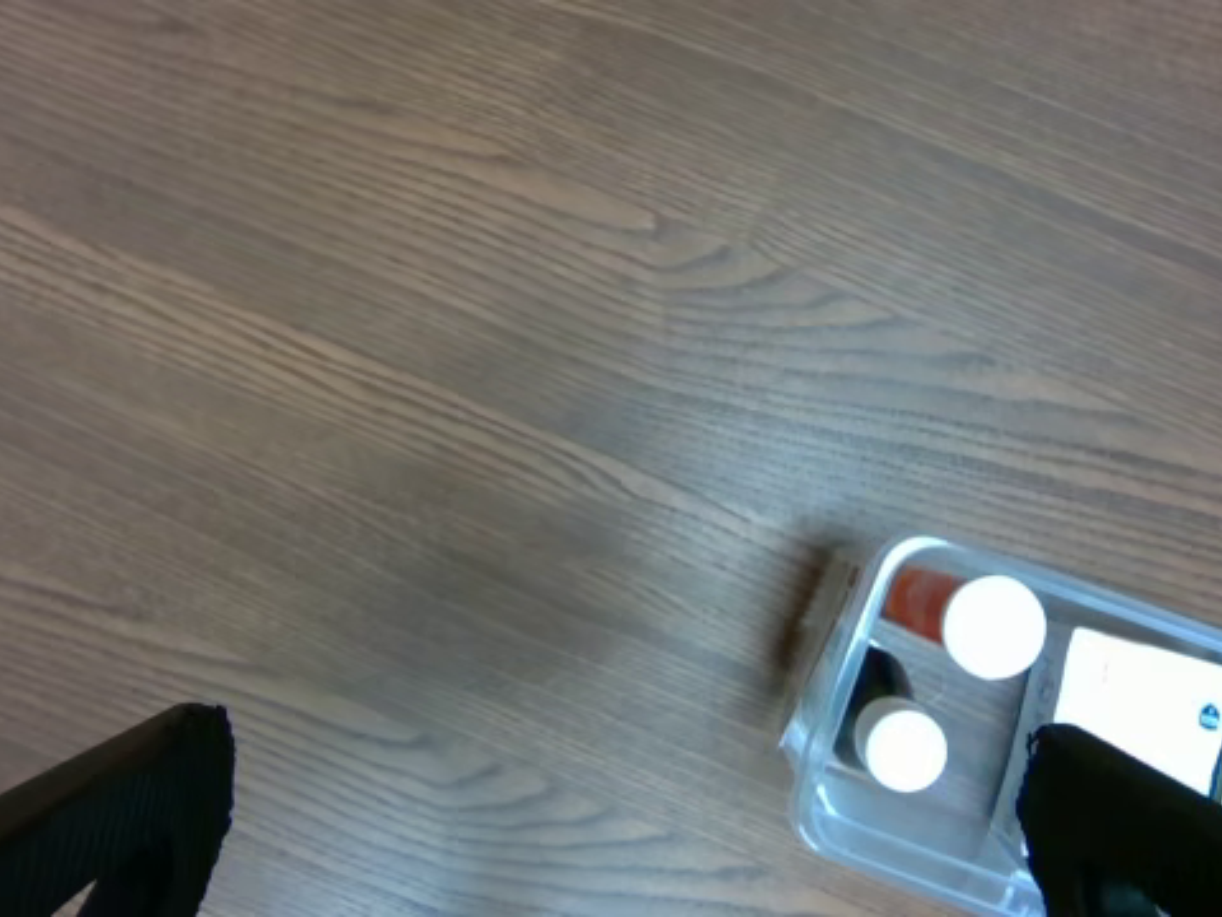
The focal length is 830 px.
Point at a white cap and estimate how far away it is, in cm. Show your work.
Pixel: (991, 612)
Edge pixels: (943, 627), (1045, 627)
Span in the image = 1045 - 943 = 102 px
Actual span ≈ 3.5 cm
Depth = focal length * actual span / span in the image = 830 * 3.5 / 102 = 28.5 cm
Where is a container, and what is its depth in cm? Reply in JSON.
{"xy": [935, 839], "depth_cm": 40.9}
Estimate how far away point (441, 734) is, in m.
0.41
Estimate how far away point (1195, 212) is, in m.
0.43
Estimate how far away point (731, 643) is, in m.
0.41
